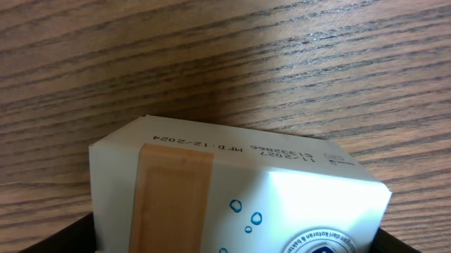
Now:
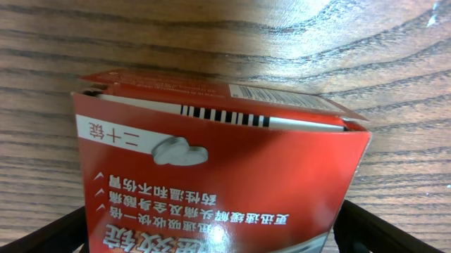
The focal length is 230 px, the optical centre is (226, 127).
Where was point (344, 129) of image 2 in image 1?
moved
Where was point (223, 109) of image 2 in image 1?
moved
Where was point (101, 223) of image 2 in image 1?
on the gripper
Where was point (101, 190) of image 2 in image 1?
moved
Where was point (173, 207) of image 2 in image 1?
out of view
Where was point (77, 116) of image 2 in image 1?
moved
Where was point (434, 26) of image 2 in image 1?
out of view
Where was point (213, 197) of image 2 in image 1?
out of view
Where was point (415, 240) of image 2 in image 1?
on the gripper
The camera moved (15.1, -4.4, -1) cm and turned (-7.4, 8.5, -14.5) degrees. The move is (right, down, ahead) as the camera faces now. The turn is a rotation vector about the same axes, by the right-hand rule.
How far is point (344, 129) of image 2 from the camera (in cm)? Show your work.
Match in image 1: it moved, so can't triangulate
Estimated depth: about 5.4 cm
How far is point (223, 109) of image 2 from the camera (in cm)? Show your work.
Match in image 1: it moved, so can't triangulate
Estimated depth: about 5.0 cm
